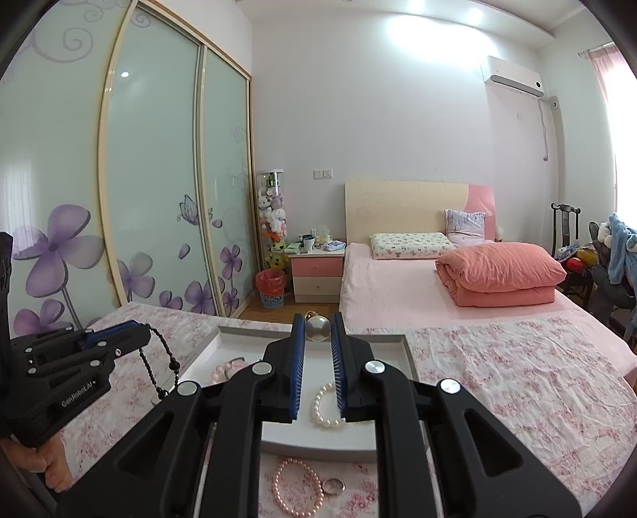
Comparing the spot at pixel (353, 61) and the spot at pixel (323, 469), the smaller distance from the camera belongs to the spot at pixel (323, 469).
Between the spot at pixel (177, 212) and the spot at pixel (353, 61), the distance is 2.1 m.
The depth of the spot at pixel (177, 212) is 1.3 m.
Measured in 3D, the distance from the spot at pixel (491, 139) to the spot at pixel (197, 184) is 2.7 m.
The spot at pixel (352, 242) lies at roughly 2.2 m from the camera.
